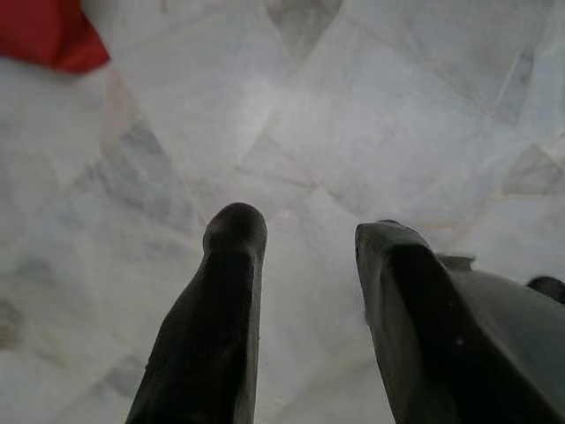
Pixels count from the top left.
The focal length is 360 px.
### Given the spot at <420, 249> and the spot at <544, 36>, return the one farther from the camera.
spot at <544, 36>

### Depth to the spot at <327, 14>, please. Report lengths in cm.
60.9

### what's the real distance the spot at <327, 14> to the spot at <387, 201>
Report lengths in cm.
33.6

